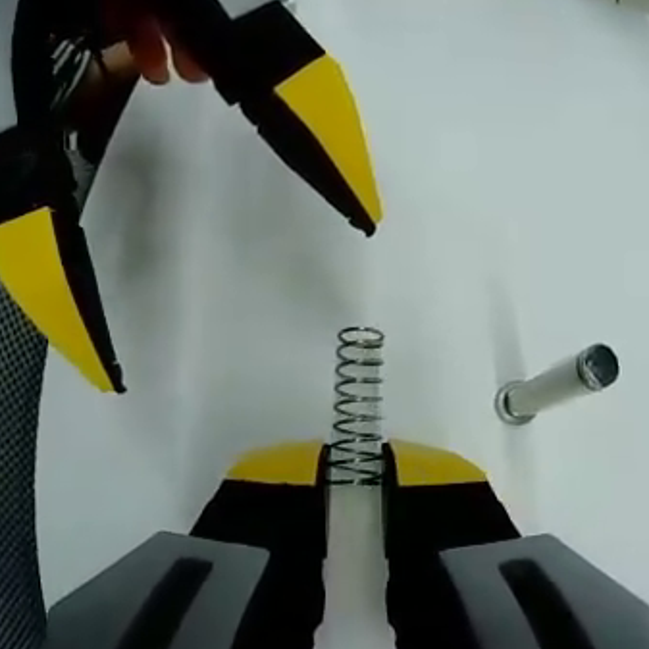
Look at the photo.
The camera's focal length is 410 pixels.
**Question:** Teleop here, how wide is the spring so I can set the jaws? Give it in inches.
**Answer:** Close to 0.6 in.

